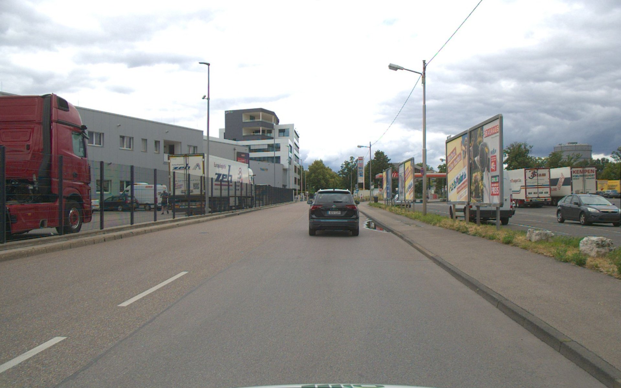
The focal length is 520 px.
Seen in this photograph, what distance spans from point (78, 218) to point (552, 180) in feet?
163

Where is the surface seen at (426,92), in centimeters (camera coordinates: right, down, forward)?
(616, -524, 2913)

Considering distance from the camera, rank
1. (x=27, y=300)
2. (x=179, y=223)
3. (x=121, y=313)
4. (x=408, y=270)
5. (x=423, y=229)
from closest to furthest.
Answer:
(x=121, y=313) → (x=27, y=300) → (x=408, y=270) → (x=423, y=229) → (x=179, y=223)

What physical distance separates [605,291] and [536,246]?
17.4ft

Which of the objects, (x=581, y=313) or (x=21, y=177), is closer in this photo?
(x=581, y=313)

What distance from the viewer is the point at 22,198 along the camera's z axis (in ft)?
49.8

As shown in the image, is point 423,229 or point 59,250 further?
point 423,229

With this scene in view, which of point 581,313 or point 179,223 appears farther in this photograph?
point 179,223

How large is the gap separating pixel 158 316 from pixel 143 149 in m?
56.6

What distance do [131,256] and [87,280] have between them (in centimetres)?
320

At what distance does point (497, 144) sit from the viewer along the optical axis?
16755mm

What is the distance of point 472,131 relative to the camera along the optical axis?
19825 mm

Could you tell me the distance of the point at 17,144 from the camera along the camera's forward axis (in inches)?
585

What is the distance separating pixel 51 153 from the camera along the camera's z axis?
1442 cm

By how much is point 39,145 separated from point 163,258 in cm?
573

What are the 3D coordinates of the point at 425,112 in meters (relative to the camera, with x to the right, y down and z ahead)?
(6.14, -4.19, 29.09)

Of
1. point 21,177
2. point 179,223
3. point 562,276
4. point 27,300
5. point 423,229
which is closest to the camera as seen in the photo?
point 27,300

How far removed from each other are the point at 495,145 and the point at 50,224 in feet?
44.2

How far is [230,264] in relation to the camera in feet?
36.7

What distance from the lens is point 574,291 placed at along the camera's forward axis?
7.35 m

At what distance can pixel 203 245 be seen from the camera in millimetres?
15014

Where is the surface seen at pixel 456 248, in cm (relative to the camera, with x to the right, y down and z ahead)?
(360, 140, 1328)

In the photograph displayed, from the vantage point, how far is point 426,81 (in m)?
29.1
